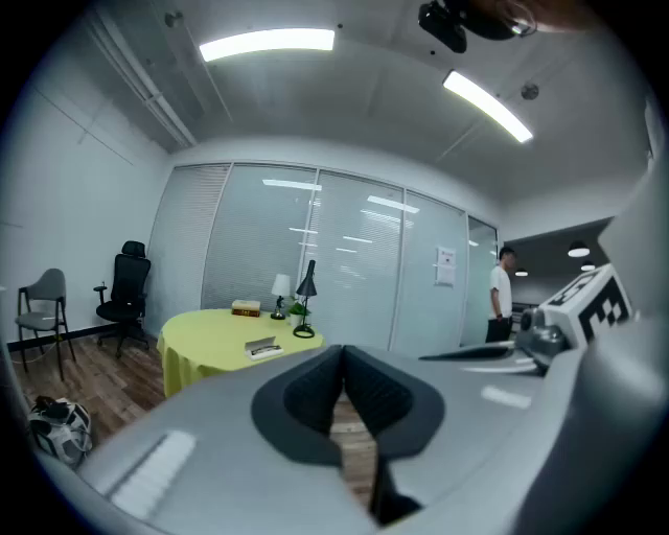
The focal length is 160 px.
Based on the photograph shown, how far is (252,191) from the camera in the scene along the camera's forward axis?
159.7cm

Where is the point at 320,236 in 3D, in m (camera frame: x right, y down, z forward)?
(-0.181, -0.321, 1.650)

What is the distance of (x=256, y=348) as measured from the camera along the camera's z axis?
2.043 ft

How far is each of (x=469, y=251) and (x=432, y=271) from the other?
830mm

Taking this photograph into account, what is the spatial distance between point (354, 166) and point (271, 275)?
162.2 cm

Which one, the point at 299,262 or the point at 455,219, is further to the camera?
the point at 455,219

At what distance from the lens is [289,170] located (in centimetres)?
167.0

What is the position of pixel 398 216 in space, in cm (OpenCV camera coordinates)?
(74.1, -60.6, 178.8)

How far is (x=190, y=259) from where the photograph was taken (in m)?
1.437

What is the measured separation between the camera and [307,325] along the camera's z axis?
1120mm

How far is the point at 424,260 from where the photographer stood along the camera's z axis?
1780mm

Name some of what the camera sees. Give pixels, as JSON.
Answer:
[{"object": "person", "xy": [502, 299]}]

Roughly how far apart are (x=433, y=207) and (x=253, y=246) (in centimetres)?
228.7

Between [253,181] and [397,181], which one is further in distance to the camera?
[397,181]

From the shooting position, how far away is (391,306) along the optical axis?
1.680 m

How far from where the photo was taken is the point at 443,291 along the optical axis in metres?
1.785

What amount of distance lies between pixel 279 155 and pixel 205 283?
1.755 m
